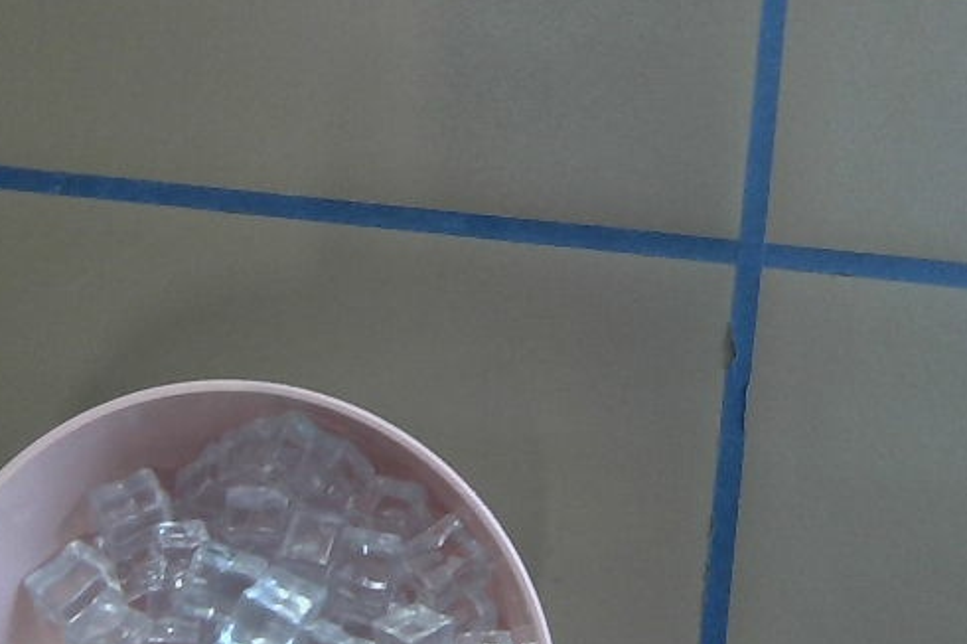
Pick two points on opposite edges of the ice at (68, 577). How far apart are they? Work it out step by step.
True span ≈ 2.2 cm
Opposite edges: (54, 556), (87, 605)
Apparent span = √((87 - 54)² + (605 - 556)²) = 59 px
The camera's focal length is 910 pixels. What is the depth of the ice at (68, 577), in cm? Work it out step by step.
Depth = focal length × true span / apparent span = 910 × 2.2 / 59 = 33.9 cm
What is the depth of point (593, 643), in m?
0.364
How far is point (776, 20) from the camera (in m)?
0.376
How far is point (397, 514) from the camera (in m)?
0.320
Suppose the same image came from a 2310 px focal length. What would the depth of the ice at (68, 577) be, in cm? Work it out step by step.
Depth = focal length × true span / apparent span = 2310 × 2.2 / 59 = 86.1 cm
